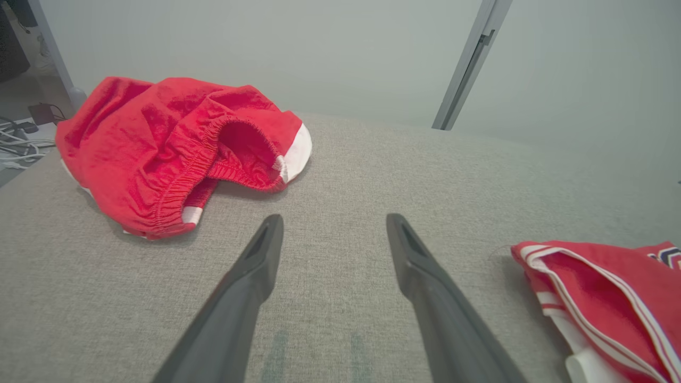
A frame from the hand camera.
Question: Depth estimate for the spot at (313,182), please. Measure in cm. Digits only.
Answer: 26.3

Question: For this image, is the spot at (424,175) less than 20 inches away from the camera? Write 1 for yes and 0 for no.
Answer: 1

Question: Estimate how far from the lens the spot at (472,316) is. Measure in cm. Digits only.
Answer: 6.3

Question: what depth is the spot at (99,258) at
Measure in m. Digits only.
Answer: 0.178

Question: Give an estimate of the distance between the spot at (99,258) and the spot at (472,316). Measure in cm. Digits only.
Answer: 23.4

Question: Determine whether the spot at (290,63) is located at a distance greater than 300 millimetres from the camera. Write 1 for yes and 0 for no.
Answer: 1

